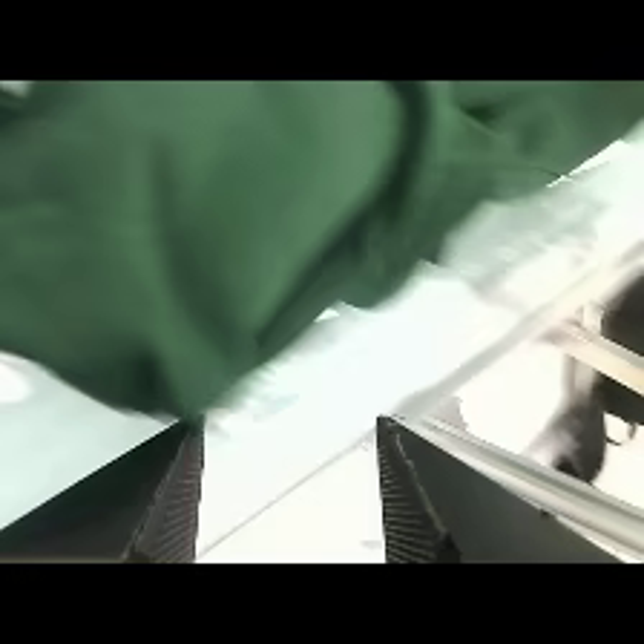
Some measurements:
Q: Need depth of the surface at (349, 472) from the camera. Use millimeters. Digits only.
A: 425
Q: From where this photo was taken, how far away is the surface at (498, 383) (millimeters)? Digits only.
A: 520
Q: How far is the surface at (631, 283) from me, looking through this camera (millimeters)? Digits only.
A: 607
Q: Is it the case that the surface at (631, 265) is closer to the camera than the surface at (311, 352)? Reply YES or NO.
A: NO
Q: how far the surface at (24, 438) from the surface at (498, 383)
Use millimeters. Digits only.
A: 356
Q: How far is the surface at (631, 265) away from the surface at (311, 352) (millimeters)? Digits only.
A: 381
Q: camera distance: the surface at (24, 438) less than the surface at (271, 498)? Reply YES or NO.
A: YES
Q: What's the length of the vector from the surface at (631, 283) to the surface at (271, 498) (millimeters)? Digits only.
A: 403
